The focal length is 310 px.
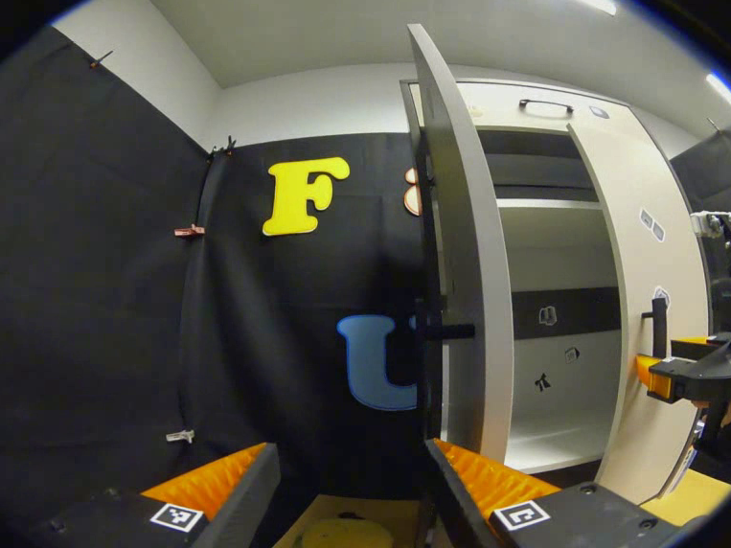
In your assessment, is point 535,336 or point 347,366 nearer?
point 535,336

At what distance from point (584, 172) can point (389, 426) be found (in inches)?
39.07

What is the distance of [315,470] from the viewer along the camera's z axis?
0.792m

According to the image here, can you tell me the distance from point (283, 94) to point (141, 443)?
6.664 ft

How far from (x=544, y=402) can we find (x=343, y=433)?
60.9cm

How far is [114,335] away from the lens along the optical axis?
0.560 m

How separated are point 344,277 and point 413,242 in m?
0.257

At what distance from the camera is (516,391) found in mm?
590

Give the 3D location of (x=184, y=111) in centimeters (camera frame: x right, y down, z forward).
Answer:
(-102.6, -112.1, 132.7)

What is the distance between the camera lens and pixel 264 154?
108.2 cm

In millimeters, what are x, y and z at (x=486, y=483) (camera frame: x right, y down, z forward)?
(48, 88, 84)

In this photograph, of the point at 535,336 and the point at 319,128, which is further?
the point at 319,128

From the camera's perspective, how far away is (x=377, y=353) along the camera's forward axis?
911mm

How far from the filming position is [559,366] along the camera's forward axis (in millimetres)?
578

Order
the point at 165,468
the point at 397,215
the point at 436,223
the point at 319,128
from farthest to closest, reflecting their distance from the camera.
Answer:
the point at 319,128, the point at 397,215, the point at 165,468, the point at 436,223

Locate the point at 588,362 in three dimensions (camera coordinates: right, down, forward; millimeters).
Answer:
(542, 223, 564)

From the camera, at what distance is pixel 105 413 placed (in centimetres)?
45.4

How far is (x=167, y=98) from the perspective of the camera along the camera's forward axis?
115.4 centimetres

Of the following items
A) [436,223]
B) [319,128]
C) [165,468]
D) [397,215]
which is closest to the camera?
[436,223]

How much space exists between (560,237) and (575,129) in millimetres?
270

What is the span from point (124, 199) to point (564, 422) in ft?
4.173

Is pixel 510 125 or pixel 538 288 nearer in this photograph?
pixel 510 125

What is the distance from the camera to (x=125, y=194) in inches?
25.37
